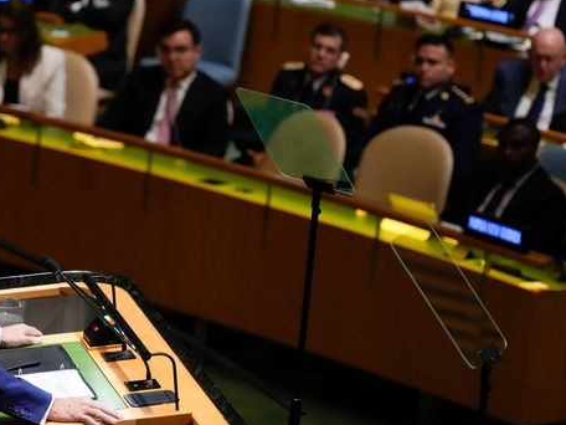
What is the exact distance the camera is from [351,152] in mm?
12751

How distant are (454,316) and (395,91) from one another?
6532 mm

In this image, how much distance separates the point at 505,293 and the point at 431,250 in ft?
5.74

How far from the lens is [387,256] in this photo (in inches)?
391

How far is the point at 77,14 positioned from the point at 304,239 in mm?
6420

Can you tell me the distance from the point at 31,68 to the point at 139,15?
3834mm

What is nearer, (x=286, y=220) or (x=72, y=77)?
(x=286, y=220)

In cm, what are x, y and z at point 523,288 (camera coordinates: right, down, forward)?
(79, 25, 918)

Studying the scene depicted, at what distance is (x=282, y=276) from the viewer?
10.5 metres

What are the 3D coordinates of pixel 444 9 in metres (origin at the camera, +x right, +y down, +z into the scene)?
(0.98, -1.22, 16.78)

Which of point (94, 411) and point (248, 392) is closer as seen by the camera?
point (94, 411)

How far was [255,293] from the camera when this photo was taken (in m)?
10.6

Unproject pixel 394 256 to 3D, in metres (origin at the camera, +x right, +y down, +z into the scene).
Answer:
(0.39, 0.16, 9.85)

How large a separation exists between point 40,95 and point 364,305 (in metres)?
3.36

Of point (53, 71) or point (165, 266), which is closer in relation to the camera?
point (165, 266)

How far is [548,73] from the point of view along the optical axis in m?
13.6

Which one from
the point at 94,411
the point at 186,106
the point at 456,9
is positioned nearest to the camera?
the point at 94,411

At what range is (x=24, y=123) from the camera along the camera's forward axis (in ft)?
39.2

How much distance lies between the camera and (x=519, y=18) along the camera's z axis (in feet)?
51.7

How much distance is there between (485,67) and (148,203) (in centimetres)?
465

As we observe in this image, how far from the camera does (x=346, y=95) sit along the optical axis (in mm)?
13374

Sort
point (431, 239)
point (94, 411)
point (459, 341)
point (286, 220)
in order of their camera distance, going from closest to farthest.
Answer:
point (94, 411)
point (459, 341)
point (431, 239)
point (286, 220)

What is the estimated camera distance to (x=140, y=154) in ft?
37.1
